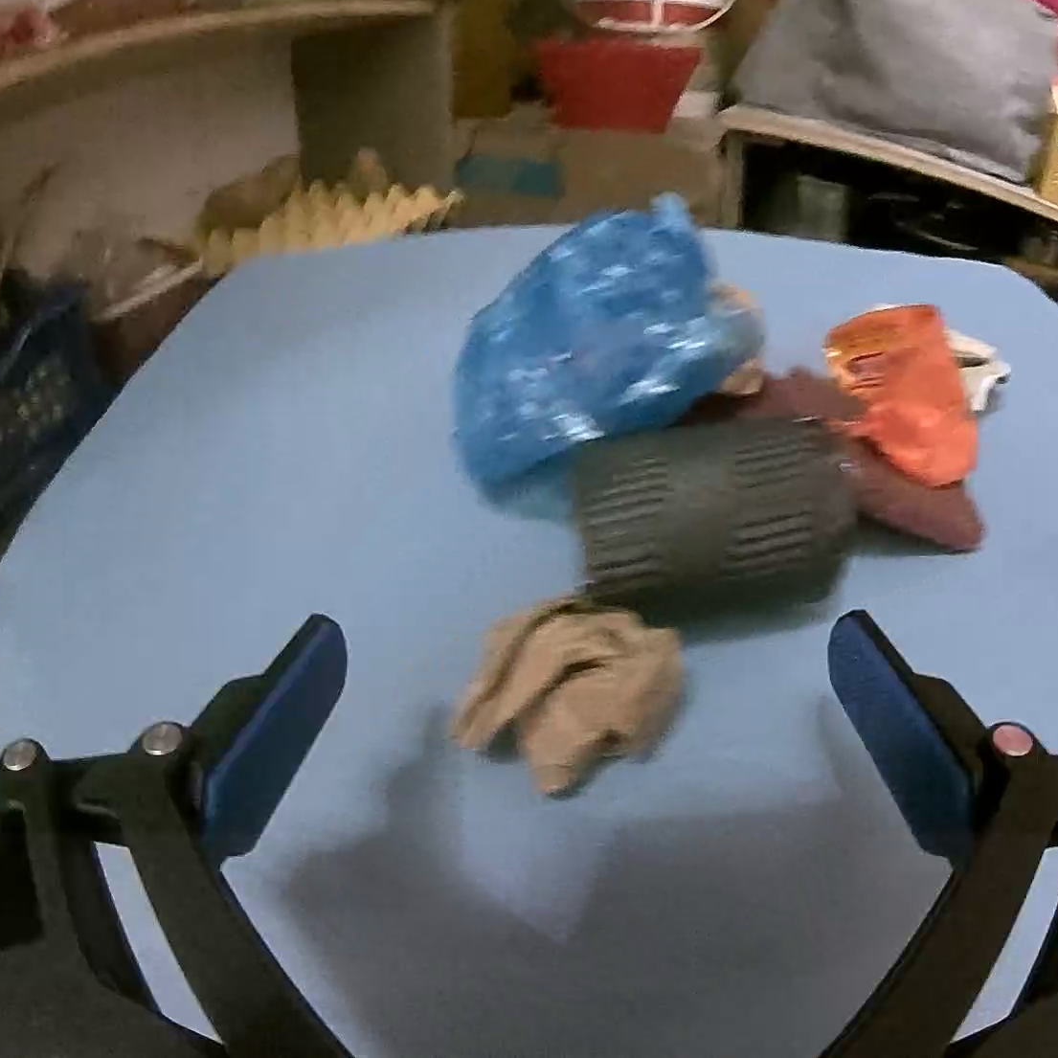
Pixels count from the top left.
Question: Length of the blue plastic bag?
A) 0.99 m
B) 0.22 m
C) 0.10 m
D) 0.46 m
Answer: C) 0.10 m

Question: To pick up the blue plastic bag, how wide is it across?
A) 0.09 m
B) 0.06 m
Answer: B) 0.06 m

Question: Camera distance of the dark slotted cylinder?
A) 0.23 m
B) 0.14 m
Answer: B) 0.14 m

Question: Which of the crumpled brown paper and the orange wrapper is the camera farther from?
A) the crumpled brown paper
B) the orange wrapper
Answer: B) the orange wrapper

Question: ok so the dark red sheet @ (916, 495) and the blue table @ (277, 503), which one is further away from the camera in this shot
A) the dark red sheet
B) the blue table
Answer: B) the blue table

